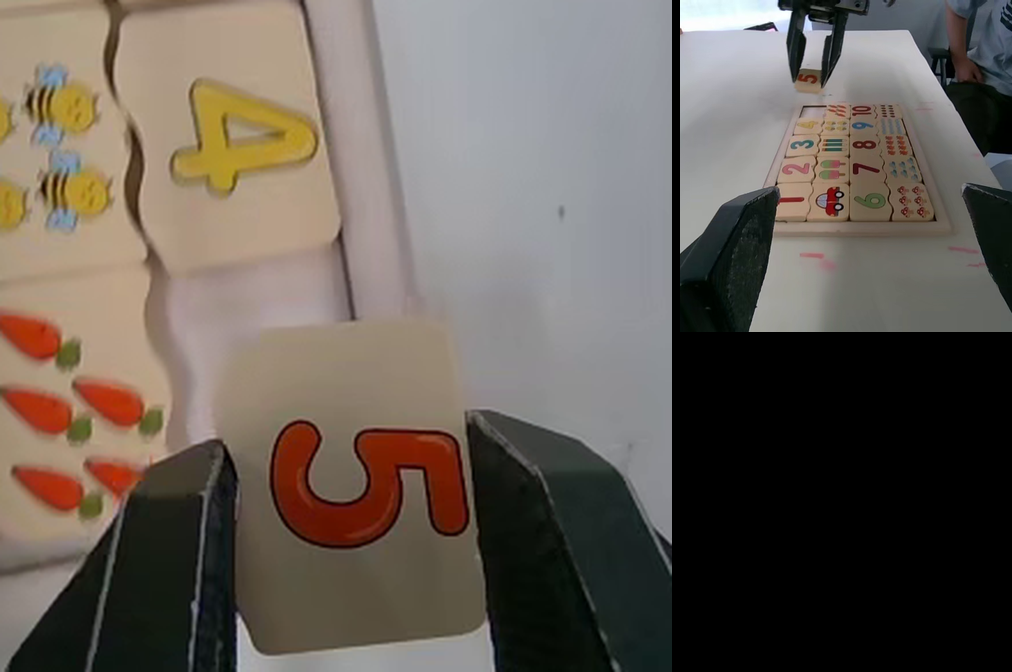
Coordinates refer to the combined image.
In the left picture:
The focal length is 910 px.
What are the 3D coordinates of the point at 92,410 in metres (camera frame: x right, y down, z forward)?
(-0.035, 0.011, 0.124)

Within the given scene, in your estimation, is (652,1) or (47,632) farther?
(652,1)

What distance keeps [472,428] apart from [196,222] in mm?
52

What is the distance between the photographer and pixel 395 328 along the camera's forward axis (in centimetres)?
10.2

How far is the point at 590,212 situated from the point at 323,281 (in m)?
0.043

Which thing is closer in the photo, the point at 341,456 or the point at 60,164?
the point at 341,456

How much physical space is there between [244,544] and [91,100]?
6.6 cm

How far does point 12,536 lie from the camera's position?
0.402 ft

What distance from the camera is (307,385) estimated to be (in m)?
0.099

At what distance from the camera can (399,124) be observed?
13.5 centimetres

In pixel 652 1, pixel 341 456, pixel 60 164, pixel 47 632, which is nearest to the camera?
pixel 47 632

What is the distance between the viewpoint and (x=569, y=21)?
14.1 centimetres

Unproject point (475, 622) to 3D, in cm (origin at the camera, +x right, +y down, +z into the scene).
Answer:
(1.5, 3.0, 9.5)

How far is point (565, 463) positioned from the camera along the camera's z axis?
0.085 metres

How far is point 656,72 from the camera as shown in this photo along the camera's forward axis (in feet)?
0.472

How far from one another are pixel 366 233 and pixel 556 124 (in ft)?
0.110

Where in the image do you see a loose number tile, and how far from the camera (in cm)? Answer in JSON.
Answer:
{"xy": [362, 484], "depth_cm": 9.5}

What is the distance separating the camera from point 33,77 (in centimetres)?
12.2
